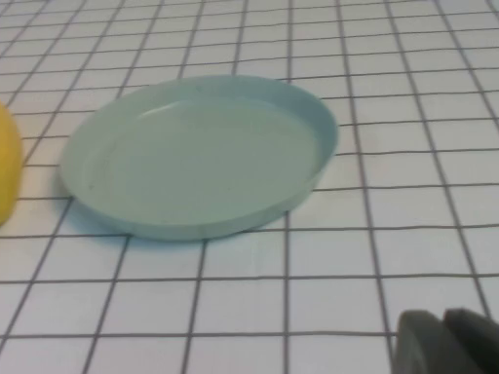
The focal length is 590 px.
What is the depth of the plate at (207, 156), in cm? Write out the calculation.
Actual size ≈ 18.5 cm
Edge pixels: (60, 173), (336, 142)
Size in pixels = √((336 - 60)² + (173 - 142)²) = 278 px
Depth = focal length · actual size / size in pixels = 590 · 18.5 / 278 = 39.3 cm
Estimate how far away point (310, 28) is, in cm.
59.4
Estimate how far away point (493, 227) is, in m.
0.344
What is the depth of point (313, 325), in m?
0.297
